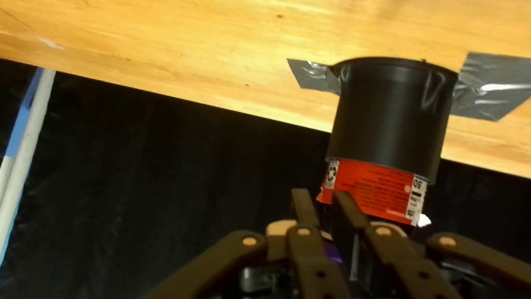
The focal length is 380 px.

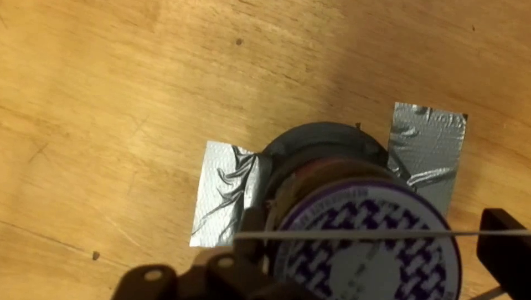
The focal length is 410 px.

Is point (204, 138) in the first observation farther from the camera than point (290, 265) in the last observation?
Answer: Yes.
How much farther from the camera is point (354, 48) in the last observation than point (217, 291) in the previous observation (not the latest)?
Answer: 16.0 cm.
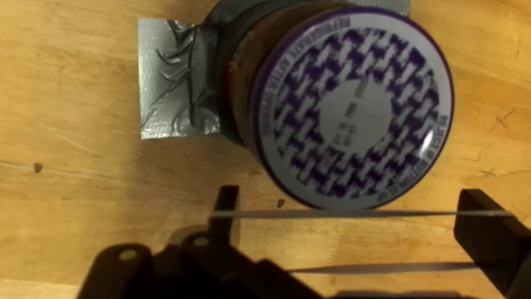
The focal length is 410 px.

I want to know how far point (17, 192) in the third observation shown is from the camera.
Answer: 25.9 cm.
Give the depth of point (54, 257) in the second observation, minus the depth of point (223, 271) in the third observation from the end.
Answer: 18.3 cm.
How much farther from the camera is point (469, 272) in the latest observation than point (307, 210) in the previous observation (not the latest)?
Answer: 19.6 cm.
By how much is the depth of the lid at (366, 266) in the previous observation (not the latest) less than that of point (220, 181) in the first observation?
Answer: 61.9 cm.
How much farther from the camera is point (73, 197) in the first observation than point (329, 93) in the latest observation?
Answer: 71.5 cm.
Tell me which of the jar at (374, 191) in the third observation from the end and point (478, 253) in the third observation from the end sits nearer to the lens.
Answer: Point (478, 253) in the third observation from the end.
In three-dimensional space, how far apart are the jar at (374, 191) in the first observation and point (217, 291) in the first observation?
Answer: 17.8 cm.
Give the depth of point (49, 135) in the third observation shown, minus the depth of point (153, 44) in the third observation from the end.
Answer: -9.3 cm.
